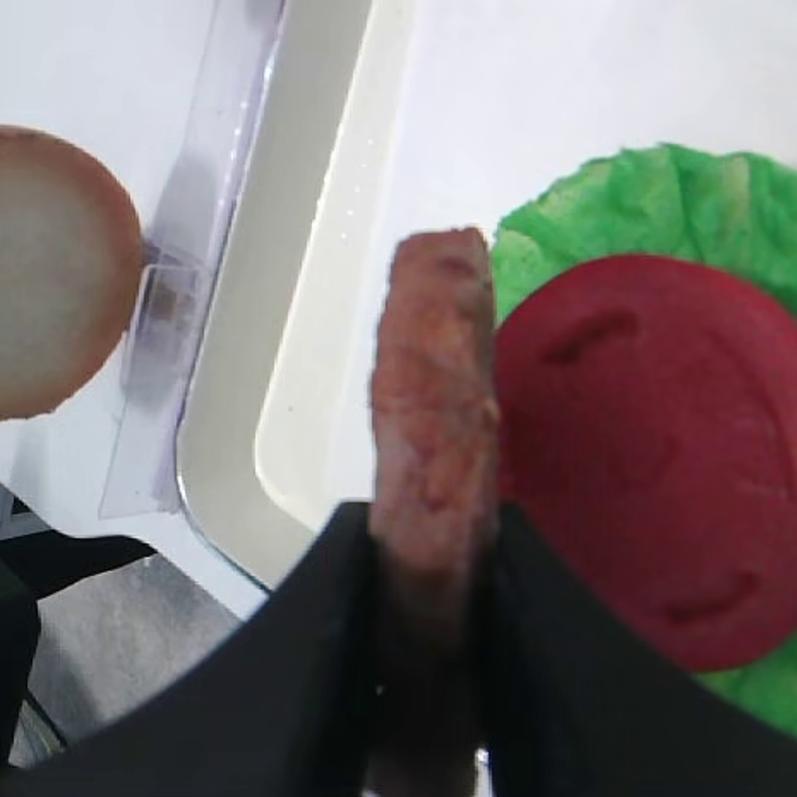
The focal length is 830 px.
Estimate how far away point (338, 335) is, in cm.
25.5
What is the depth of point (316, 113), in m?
0.244
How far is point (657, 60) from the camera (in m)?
0.193
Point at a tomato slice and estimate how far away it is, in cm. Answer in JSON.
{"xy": [681, 458], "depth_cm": 16.2}
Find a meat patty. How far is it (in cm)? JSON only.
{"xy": [432, 398], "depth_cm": 10.1}
